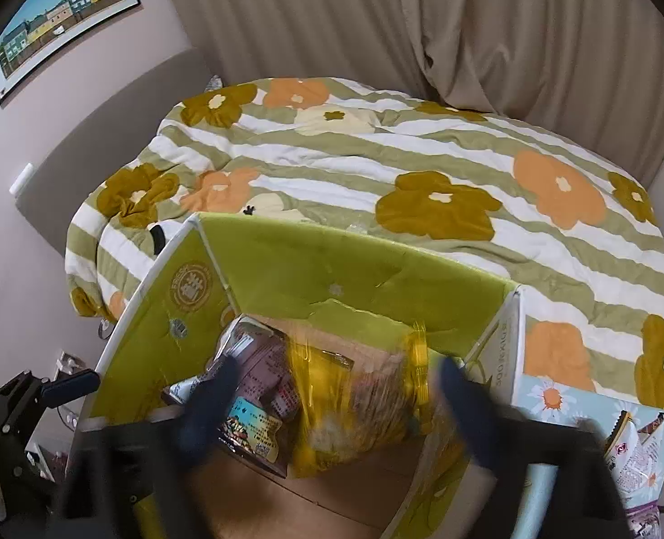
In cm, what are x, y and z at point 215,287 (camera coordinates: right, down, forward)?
(-10.9, 1.6, 24.2)

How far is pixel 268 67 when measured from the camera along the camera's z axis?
3.139ft

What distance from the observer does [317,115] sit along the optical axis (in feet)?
2.574

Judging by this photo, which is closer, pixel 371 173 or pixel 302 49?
pixel 371 173

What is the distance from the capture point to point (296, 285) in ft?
0.747

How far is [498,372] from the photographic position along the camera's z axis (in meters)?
0.124

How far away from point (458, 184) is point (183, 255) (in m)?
0.586

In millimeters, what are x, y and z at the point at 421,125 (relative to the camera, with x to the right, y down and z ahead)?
(264, -433, 721)

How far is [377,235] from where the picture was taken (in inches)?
21.80

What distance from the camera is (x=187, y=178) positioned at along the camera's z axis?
0.743 meters

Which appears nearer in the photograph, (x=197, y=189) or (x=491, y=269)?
(x=491, y=269)

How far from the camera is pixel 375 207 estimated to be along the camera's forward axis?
596 mm

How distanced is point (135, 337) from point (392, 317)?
203 millimetres

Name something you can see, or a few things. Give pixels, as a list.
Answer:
- yellow snack bag (360, 407)

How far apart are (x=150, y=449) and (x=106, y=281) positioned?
2.705 ft

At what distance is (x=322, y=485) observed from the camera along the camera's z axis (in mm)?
185

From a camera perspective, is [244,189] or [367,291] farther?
[244,189]

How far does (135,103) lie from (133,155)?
0.776 ft
